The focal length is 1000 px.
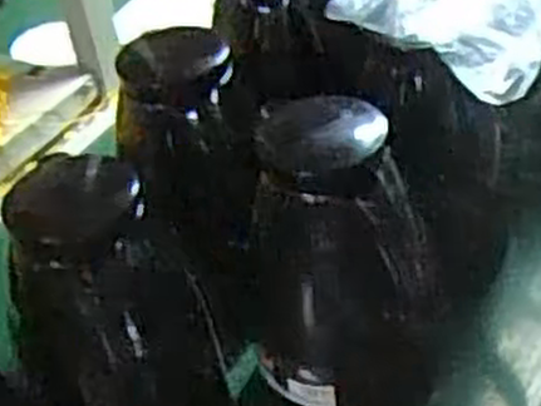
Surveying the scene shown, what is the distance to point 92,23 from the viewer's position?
3.207ft

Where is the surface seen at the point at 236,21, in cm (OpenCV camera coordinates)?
(-2.6, -14.0, 77.0)

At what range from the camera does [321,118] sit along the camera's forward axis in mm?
634

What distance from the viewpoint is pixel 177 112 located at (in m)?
0.662

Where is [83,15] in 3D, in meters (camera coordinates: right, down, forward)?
(-0.181, -0.182, 0.978)

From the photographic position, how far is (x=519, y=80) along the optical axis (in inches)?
24.02

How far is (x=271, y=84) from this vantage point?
779 mm

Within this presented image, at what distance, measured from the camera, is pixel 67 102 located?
978 mm

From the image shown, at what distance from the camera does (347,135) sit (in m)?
0.637

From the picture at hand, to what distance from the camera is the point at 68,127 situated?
0.985m

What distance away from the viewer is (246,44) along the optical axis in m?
0.773

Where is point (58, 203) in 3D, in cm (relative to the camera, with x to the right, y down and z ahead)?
(-13.1, 0.0, 62.8)
